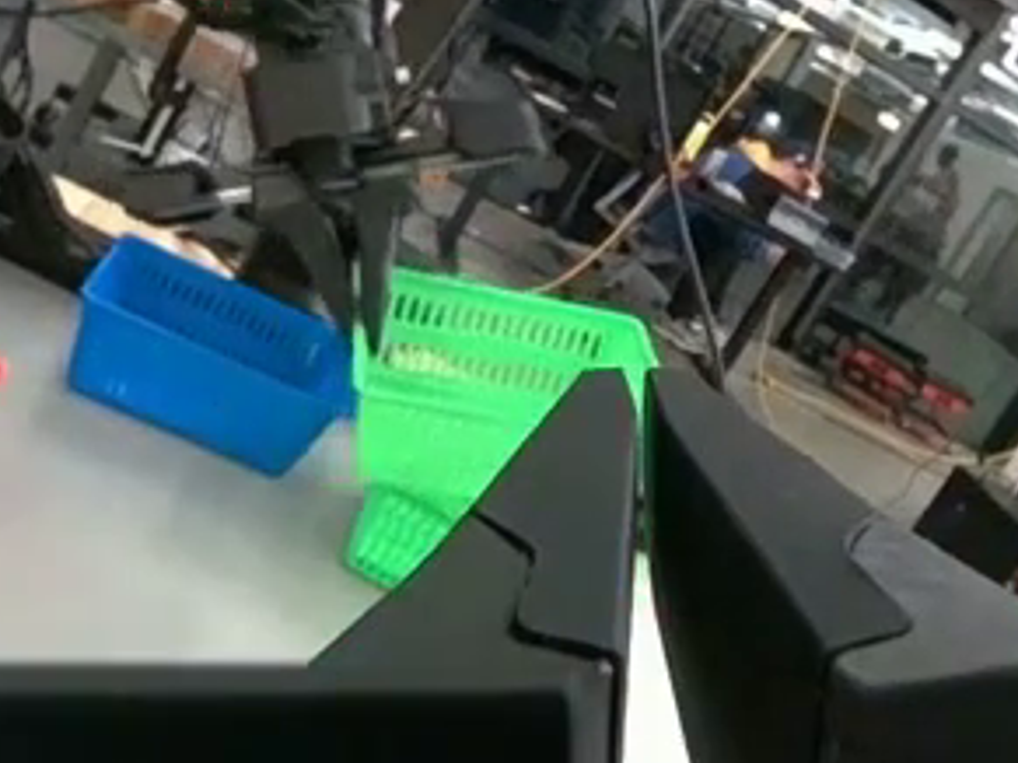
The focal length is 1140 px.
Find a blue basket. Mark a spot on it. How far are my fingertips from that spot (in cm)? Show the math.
Where the fingertips would meet: at (669, 439), depth ≈ 10.9 cm
Blue basket: at (197, 355), depth ≈ 64.0 cm
Ahead = object depth − fingertip depth = 64.0 − 10.9 = 53.1 cm
Right of the fingertips ≈ -21.5 cm
Down from the fingertips ≈ 4.3 cm
Total distance = √(ahead² + right² + down²) = √(53.1² + (-21.5)² + 4.3²) = 57.4 cm
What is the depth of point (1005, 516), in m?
3.49
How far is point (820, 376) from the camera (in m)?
4.53
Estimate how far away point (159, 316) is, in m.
0.72
